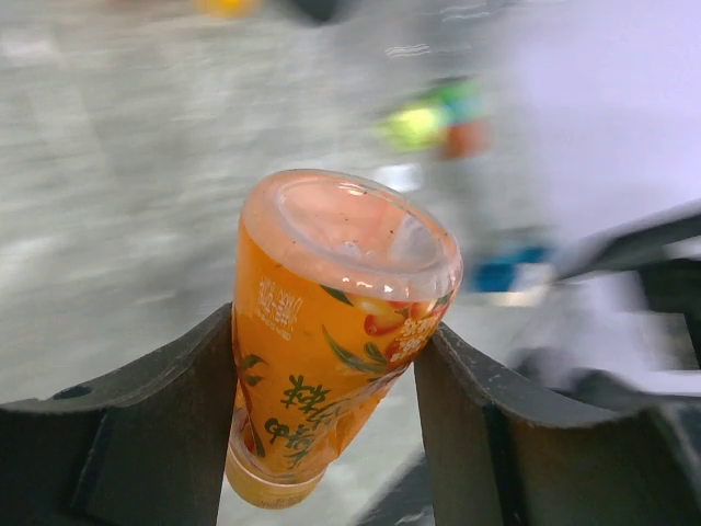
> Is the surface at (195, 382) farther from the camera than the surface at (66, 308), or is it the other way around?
surface at (66, 308)
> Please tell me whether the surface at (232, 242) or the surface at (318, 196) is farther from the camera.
surface at (232, 242)
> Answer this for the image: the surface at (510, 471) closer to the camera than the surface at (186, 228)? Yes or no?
Yes
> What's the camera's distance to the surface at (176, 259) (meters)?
0.289
